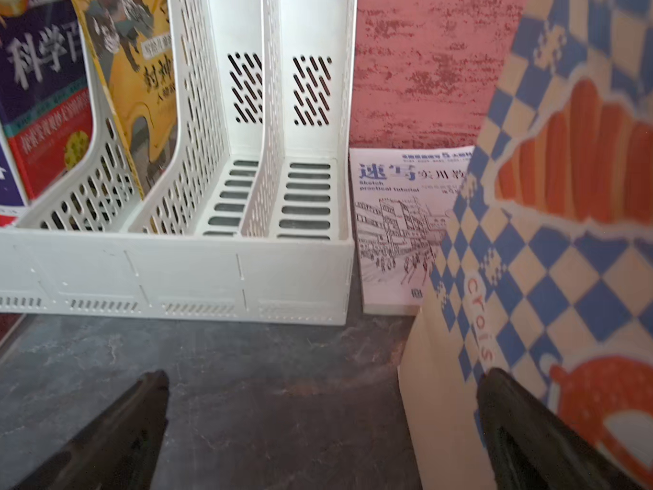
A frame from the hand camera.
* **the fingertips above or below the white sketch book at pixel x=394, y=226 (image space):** Below.
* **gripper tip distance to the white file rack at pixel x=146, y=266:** 19.2 cm.
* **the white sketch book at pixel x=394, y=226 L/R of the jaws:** Right.
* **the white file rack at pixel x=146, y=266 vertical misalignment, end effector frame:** 5.7 cm down.
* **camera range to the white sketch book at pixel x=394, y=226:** 35.8 cm.
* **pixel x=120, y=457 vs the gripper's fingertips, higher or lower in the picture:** Lower.
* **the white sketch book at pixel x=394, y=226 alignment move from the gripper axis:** 7.9 cm right, then 9.6 cm down.
